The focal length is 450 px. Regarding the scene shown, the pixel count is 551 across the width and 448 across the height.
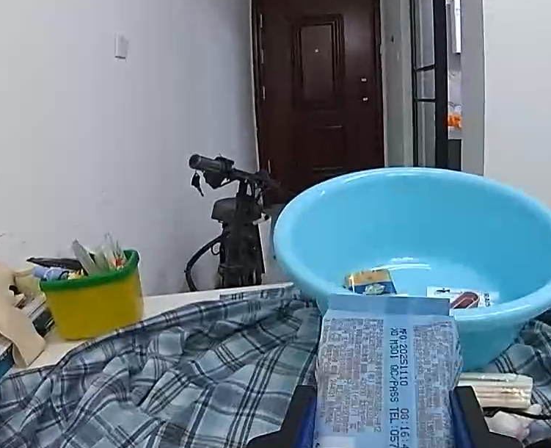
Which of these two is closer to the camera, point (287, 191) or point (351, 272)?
point (351, 272)

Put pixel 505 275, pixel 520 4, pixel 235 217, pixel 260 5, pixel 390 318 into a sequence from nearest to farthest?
1. pixel 390 318
2. pixel 505 275
3. pixel 235 217
4. pixel 520 4
5. pixel 260 5

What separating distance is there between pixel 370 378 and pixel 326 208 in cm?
41.7

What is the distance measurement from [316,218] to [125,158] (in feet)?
3.659

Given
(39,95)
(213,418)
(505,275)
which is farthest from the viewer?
(39,95)

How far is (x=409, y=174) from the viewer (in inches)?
21.68

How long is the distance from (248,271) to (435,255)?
791mm

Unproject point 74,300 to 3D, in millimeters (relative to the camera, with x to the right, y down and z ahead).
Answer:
(-265, 89, 539)

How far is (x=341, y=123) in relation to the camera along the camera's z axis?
422.0 cm

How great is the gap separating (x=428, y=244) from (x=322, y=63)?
152.07 inches

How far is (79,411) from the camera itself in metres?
0.351

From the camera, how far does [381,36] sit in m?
3.914

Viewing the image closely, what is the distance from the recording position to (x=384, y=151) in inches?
166.96

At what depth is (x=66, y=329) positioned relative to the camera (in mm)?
554

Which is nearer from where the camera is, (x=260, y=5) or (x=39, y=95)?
(x=39, y=95)

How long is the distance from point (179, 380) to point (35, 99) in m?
0.812

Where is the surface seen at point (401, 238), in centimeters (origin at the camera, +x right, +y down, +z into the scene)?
(16.2, 1.7, 56.4)

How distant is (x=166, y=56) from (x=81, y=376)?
167.4 cm

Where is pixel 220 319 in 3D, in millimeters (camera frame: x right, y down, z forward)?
(-69, 113, 539)

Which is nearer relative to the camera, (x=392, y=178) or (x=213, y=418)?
(x=213, y=418)

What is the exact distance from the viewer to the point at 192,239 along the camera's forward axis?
2.146 metres

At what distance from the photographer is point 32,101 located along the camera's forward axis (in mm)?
908

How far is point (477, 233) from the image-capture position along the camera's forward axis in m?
0.518
